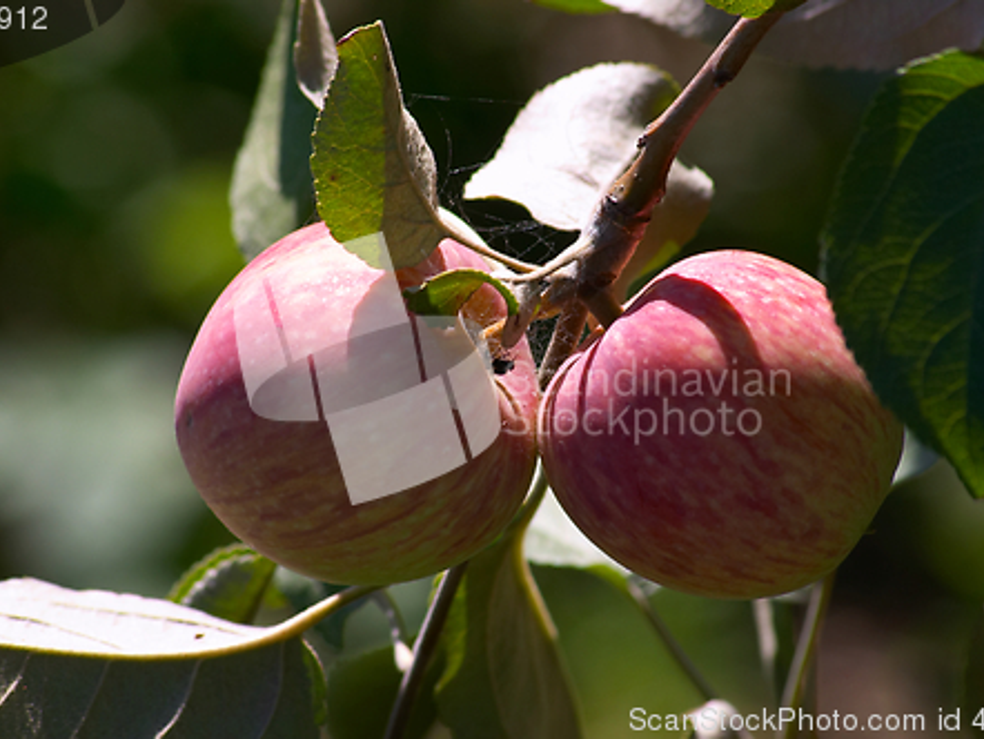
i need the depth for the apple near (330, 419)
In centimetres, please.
25.0 cm
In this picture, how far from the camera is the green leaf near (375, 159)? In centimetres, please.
24.2 cm
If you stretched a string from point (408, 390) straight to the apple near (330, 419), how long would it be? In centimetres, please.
1.6 cm
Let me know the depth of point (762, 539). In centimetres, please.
25.0 cm
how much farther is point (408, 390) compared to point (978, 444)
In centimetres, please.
4.4 cm
